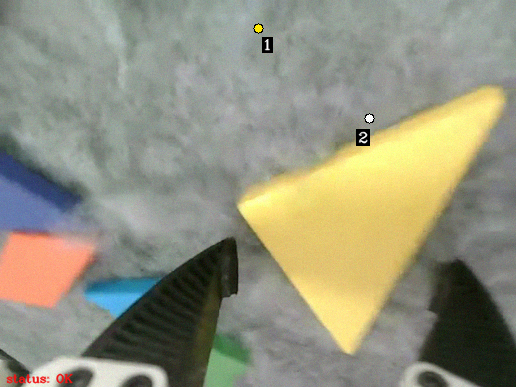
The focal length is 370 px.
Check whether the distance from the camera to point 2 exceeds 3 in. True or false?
True.
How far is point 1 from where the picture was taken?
3.3 in.
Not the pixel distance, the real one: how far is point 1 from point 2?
1.4 in.
